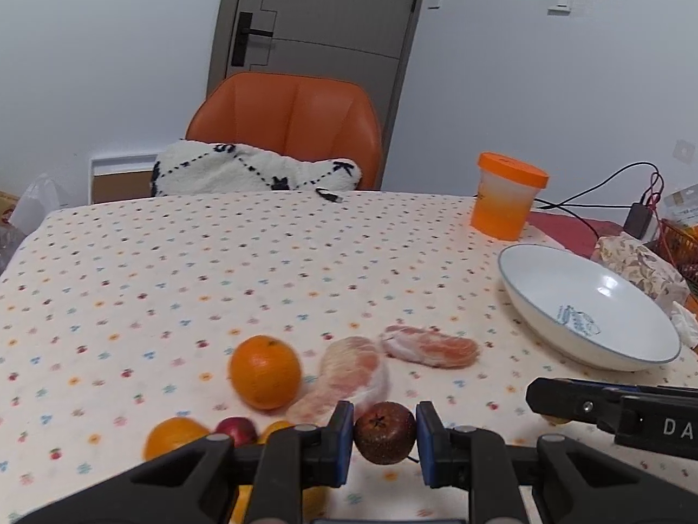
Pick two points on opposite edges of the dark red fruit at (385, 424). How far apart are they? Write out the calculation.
True size ≈ 2.3 cm
Edge pixels: (385, 401), (385, 465)
Size in the image = 465 - 401 = 64 px
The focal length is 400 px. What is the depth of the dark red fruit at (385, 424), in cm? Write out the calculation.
Distance = focal length × true size / size in the image = 400 × 2.3 / 64 = 14.4 cm
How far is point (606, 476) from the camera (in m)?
0.076
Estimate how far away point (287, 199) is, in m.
0.506
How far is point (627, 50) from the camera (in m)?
0.765
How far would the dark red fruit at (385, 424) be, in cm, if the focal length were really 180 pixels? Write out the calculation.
Distance = focal length × true size / size in the image = 180 × 2.3 / 64 = 6.5 cm
